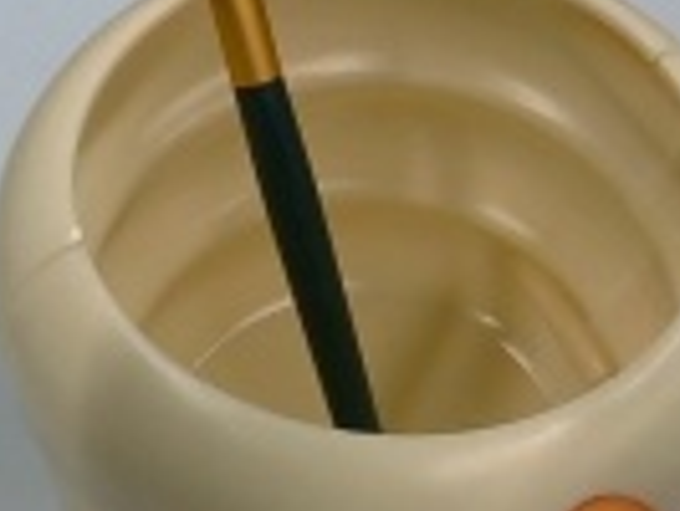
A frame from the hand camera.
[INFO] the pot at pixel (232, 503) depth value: 11.8 centimetres
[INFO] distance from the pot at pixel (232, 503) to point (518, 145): 9.0 centimetres
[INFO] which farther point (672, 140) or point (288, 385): Point (288, 385)
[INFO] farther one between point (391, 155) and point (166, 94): Point (391, 155)
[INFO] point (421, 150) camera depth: 19.4 centimetres
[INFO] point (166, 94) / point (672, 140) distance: 7.3 centimetres
